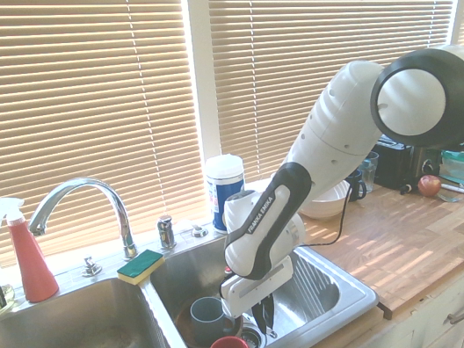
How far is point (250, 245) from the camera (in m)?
0.600
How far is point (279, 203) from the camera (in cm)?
55.0
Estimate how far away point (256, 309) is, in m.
0.803
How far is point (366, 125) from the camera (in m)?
0.482
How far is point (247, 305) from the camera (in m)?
0.765
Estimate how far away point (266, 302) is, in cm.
81.4
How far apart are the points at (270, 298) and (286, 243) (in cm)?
23.3
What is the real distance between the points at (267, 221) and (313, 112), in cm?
18.6
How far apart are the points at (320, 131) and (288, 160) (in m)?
0.067
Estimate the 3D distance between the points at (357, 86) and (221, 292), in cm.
49.2
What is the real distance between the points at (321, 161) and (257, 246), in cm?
18.3
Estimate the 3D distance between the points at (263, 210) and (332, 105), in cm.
19.7
